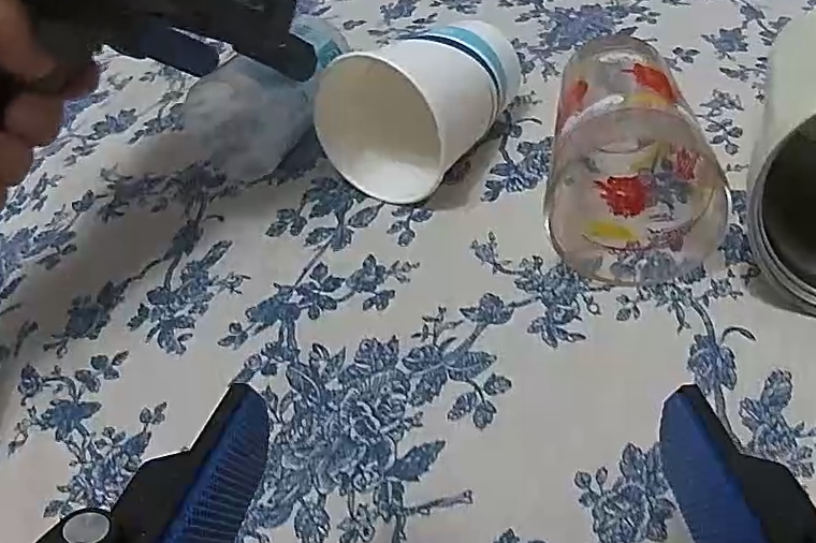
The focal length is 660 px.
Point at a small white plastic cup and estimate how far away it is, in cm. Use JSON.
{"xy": [405, 107], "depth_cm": 26.8}
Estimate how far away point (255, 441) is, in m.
0.104
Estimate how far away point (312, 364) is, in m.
0.230
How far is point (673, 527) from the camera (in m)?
0.170
